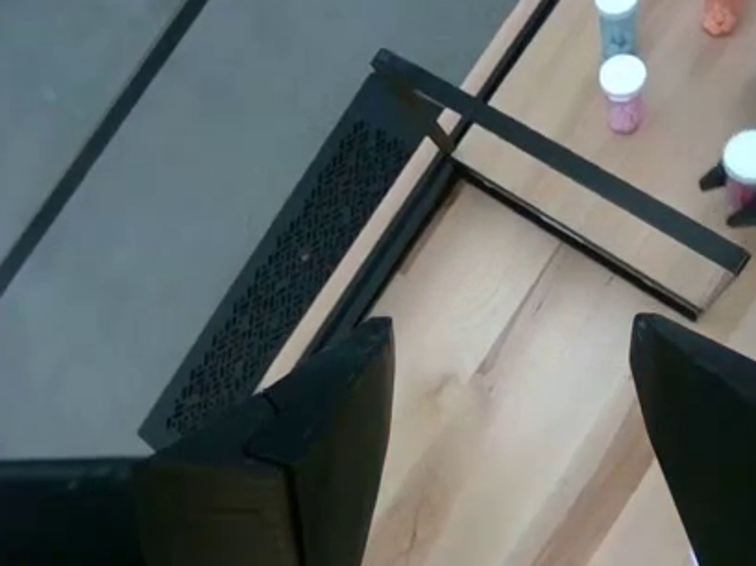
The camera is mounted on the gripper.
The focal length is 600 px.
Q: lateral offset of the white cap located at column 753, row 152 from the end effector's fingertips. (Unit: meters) right by 0.134m
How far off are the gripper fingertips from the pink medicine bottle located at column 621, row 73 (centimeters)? 27.7cm
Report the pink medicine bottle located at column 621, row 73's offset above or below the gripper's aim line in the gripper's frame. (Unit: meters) up by 0.028m
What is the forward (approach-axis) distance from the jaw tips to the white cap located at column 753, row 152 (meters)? 0.192m
